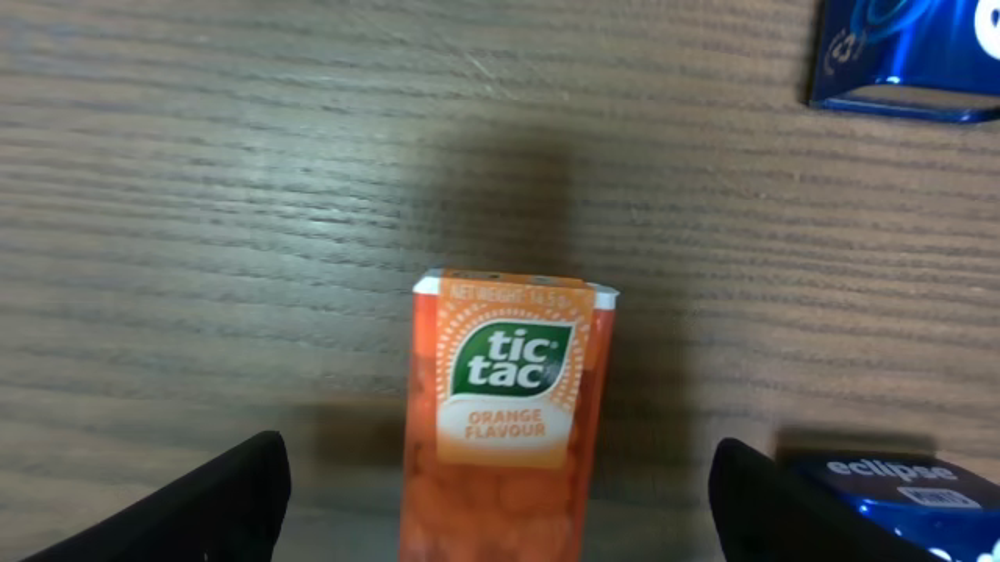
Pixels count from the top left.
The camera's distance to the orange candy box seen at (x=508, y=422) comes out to 9 cm.
